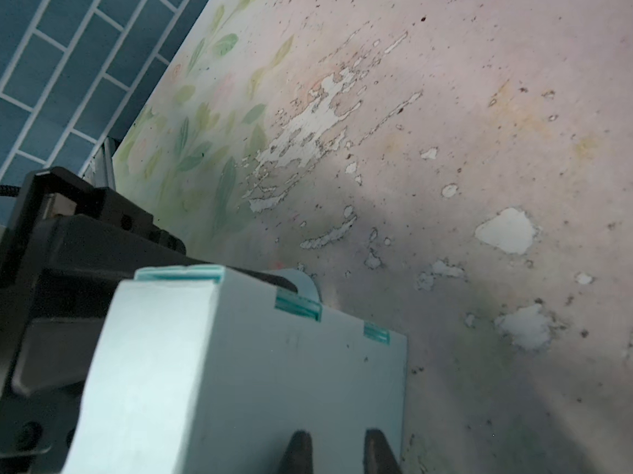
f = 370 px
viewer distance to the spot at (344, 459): 111 mm.
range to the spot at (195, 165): 352 mm.
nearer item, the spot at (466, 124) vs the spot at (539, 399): The spot at (539, 399).
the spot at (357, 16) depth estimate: 257 mm.
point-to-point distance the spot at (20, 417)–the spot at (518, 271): 172 mm.
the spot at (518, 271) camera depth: 138 mm.
